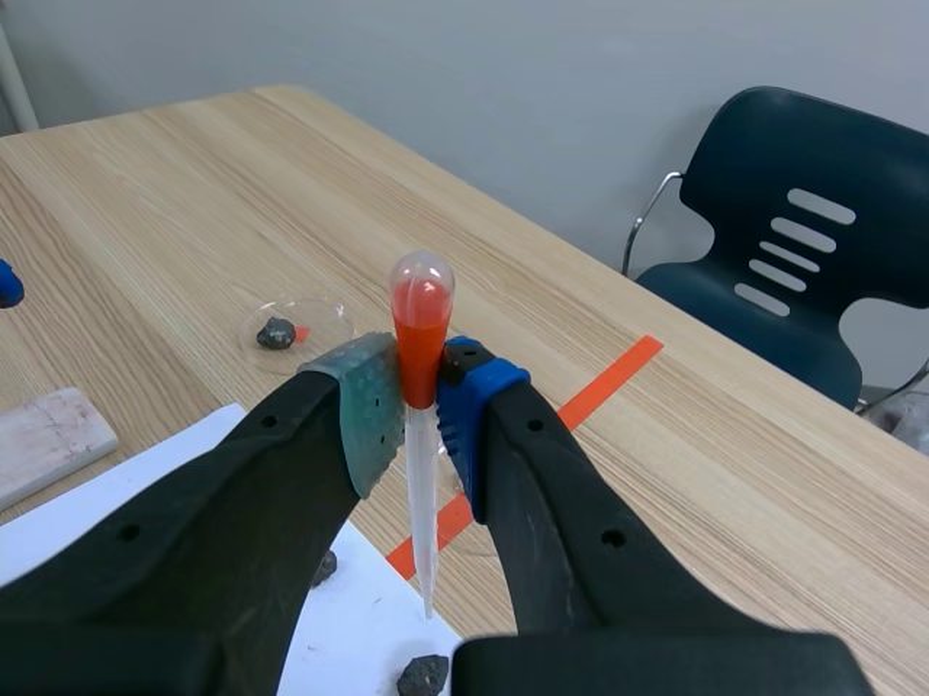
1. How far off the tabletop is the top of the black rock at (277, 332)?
roughly 1.8cm
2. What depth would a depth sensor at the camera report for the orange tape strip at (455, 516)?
roughly 37.4cm
